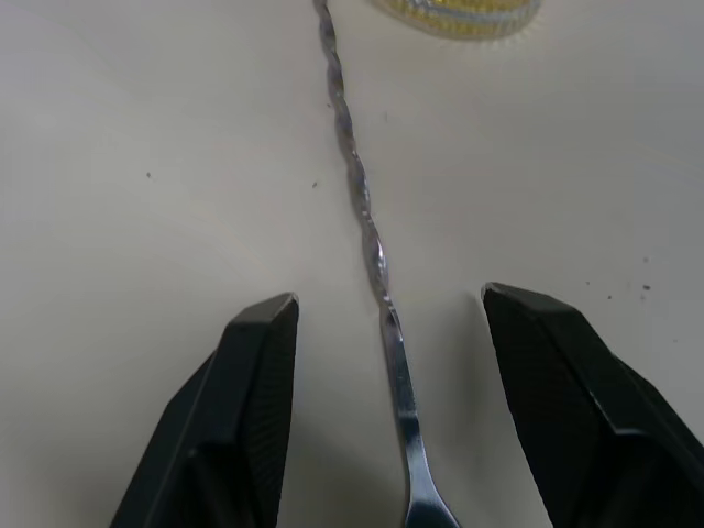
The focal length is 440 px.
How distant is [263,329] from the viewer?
72 mm

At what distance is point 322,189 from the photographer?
0.124m

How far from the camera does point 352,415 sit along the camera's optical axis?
9.7 cm

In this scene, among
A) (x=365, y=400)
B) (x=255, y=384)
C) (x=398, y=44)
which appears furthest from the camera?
(x=398, y=44)

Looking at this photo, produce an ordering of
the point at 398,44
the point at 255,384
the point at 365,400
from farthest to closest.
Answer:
1. the point at 398,44
2. the point at 365,400
3. the point at 255,384

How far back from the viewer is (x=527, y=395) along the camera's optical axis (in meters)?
0.076

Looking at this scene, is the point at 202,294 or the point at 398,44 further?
the point at 398,44

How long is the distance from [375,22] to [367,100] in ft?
0.130

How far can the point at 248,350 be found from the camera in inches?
2.66

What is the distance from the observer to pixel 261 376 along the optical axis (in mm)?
65

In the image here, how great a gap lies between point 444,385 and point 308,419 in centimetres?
3.2

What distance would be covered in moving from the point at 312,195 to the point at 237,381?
7.0cm

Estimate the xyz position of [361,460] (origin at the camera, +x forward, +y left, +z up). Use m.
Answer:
(0.093, -0.002, -0.042)

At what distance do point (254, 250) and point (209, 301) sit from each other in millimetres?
18

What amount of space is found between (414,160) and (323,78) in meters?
0.043

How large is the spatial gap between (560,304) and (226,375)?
57 millimetres

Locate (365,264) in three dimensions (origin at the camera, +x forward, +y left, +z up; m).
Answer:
(0.115, -0.004, 0.000)

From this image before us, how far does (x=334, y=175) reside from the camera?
0.126 m

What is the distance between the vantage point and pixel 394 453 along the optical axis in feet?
0.311

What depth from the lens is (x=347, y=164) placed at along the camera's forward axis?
0.128 m

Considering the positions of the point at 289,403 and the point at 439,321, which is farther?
the point at 439,321

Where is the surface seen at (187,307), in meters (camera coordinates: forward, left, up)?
(0.106, 0.040, -0.011)

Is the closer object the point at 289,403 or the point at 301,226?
the point at 289,403
